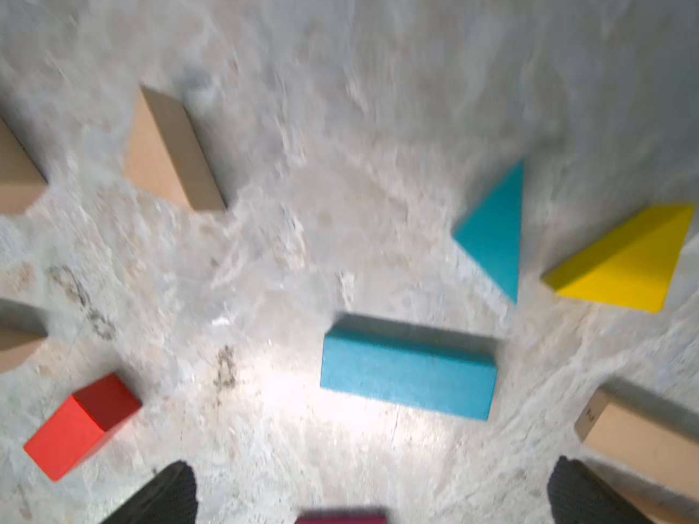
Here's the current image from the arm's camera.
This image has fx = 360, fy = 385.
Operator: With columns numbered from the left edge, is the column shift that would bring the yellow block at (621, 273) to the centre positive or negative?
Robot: negative
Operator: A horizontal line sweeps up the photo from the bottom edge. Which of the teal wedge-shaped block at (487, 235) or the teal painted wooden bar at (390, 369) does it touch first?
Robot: the teal painted wooden bar
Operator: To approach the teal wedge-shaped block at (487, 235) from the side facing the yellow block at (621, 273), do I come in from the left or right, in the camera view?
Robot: right
